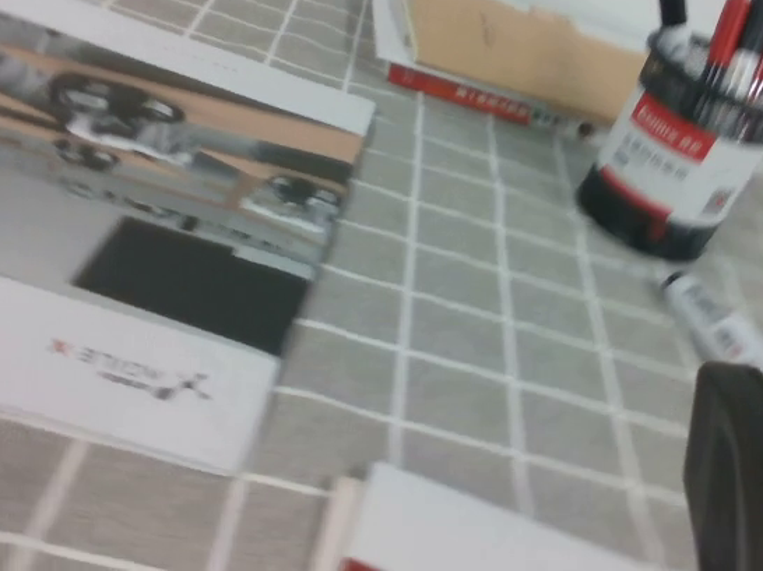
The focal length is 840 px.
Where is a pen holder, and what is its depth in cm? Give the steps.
Pixel: (686, 159)
Edge pixels: (635, 249), (719, 85)
Span in the image = √((719 − 635)² + (249 − 85)²) = 184 px
Actual span ≈ 9.9 cm
Distance from the camera = focal length × actual span / span in the image = 840 × 9.9 / 184 = 45.2 cm
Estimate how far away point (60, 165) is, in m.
0.356
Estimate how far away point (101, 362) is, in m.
0.279
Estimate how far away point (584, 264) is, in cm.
44.5
